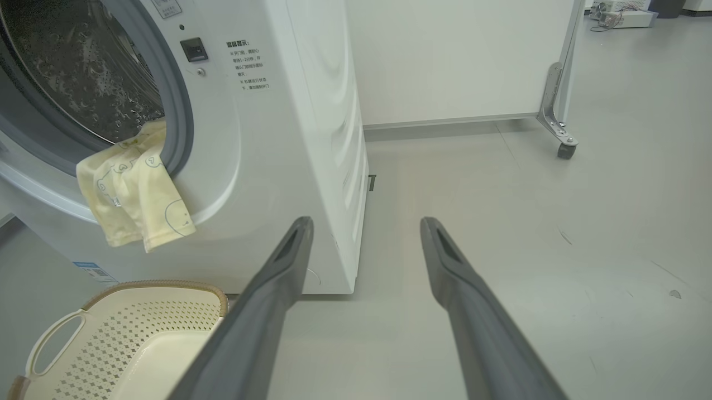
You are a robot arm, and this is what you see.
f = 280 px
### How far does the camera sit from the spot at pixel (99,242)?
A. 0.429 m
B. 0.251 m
A

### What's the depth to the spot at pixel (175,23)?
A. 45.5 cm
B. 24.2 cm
B

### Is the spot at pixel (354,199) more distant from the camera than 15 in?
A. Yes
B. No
A

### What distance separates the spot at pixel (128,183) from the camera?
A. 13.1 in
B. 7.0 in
A

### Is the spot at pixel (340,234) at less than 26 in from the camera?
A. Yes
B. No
A

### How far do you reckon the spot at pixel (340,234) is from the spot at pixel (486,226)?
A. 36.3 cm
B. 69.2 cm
A

